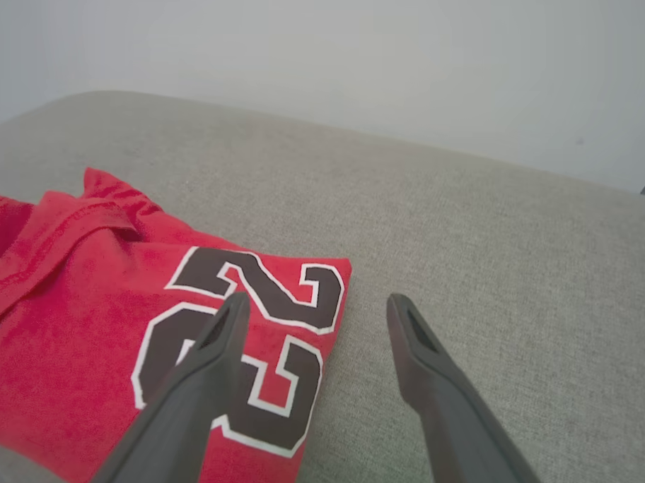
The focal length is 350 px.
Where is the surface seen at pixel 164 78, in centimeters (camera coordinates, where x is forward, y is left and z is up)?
(68.1, 30.3, 31.2)

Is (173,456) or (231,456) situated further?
(231,456)

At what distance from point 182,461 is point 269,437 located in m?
0.07

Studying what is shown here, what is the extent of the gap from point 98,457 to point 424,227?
221 mm

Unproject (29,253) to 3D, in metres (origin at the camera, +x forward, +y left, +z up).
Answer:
(0.169, 0.148, -0.006)

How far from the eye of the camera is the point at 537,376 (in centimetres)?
16.6

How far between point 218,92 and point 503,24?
477 mm

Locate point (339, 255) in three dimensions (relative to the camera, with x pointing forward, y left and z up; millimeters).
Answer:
(228, -11, -9)

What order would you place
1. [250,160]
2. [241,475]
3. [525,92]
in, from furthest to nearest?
[525,92], [250,160], [241,475]

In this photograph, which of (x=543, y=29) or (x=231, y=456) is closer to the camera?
(x=231, y=456)

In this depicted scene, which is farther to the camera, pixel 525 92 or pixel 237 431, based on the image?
pixel 525 92

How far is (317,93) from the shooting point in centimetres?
60.4

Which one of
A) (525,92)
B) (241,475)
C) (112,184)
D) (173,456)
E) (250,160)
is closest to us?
(173,456)

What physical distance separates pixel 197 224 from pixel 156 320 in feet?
0.41

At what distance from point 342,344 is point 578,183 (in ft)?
0.92

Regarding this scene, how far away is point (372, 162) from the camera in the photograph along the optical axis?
32.7 centimetres

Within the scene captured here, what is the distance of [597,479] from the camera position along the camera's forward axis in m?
0.13

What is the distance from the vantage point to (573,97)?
0.46 m

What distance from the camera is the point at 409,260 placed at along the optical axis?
0.22m

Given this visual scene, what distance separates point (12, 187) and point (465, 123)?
0.56 m

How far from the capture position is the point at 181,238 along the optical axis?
0.660ft

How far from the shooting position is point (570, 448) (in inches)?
5.60

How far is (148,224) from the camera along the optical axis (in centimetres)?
20.9
